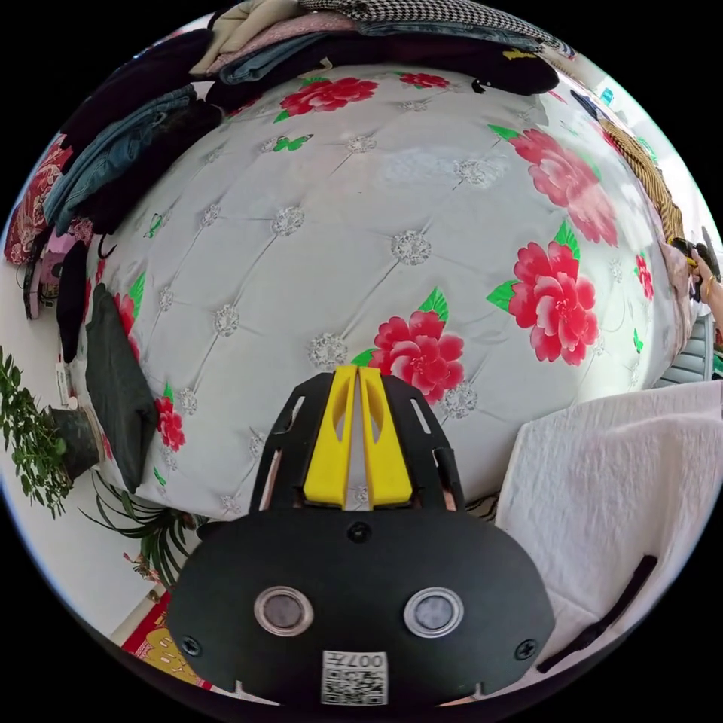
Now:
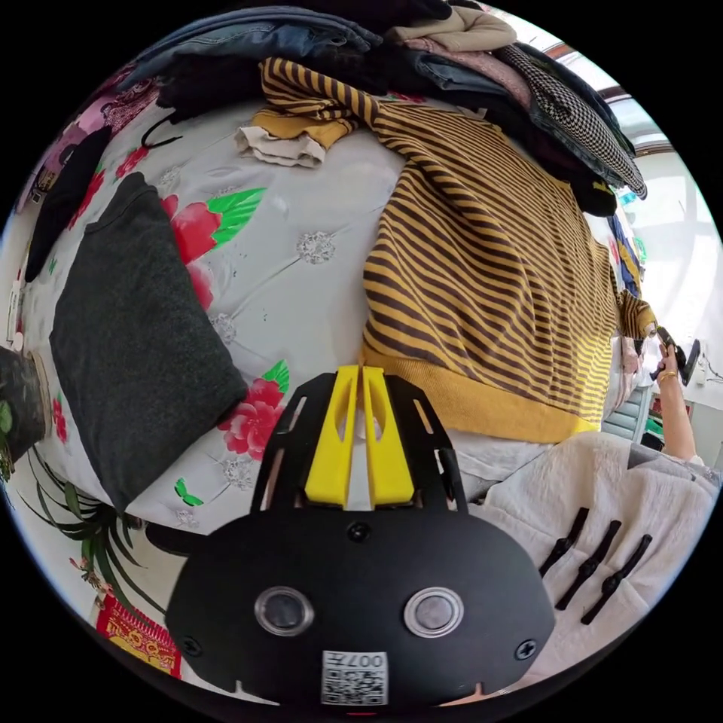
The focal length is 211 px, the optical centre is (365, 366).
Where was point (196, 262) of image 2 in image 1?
[131, 333]
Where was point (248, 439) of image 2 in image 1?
[167, 437]
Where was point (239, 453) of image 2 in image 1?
[166, 447]
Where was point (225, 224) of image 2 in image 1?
[136, 304]
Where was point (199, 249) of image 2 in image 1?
[129, 325]
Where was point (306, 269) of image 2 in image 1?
[163, 317]
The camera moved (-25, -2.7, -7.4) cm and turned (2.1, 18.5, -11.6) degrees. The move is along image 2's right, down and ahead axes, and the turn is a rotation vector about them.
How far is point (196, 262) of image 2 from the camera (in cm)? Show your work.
Match in image 1: (131, 333)
Lens distortion: too large to triangulate
Depth ≈ 15.7 cm
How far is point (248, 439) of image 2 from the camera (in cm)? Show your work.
Match in image 1: (167, 437)
Lens distortion: too large to triangulate
Depth ≈ 18.4 cm
